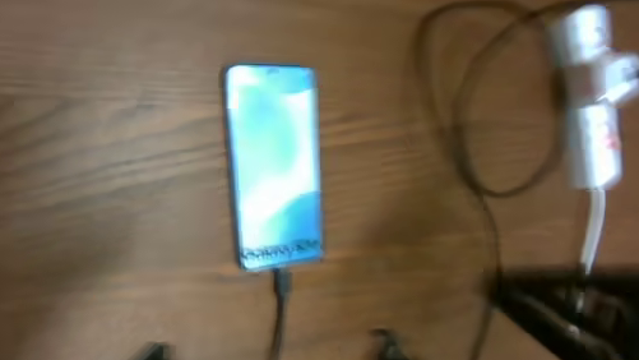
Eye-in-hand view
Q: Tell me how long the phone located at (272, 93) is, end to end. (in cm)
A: 15.4cm
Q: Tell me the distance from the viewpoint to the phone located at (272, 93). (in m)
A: 0.313m
